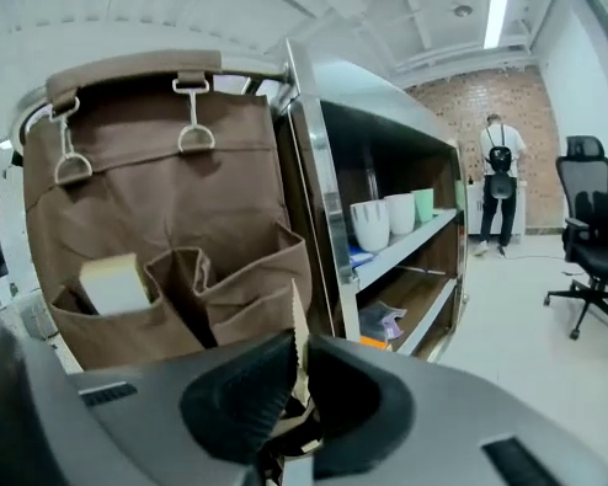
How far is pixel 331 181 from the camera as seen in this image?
183 mm

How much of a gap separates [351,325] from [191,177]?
9.28 inches

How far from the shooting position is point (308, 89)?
0.159 metres

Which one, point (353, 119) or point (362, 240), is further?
point (362, 240)

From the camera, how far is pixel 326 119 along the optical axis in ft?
0.758

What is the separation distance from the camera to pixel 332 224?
18.7cm

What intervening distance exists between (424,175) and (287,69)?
0.726 metres

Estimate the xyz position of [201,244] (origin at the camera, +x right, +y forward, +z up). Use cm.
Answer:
(-9.1, 15.3, -0.1)

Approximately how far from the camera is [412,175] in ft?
2.278

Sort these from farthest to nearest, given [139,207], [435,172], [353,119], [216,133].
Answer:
[435,172] → [353,119] → [216,133] → [139,207]

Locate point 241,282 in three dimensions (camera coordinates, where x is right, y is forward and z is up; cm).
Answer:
(-4.3, 12.3, -2.7)

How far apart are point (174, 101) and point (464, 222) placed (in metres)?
0.899

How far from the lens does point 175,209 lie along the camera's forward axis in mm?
135

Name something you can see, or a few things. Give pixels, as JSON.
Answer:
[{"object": "thin packet", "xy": [296, 310]}]

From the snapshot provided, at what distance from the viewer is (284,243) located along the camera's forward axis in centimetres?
18.4

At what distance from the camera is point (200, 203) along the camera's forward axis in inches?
5.79

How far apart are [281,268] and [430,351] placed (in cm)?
89.3

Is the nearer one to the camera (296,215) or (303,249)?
(303,249)
